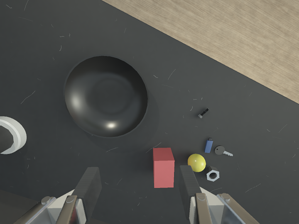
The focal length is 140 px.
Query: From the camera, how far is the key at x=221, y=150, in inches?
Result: Its depth is about 14.5 inches.
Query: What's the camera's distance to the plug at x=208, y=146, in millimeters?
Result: Its depth is about 363 millimeters.
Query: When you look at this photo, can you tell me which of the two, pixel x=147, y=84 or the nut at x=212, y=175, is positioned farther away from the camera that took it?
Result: Looks like the nut at x=212, y=175.
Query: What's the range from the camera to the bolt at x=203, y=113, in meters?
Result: The bolt at x=203, y=113 sits about 0.337 meters away.
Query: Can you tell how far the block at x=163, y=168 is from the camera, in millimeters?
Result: Its depth is about 320 millimeters.
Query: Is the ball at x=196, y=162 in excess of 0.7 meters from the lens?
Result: no
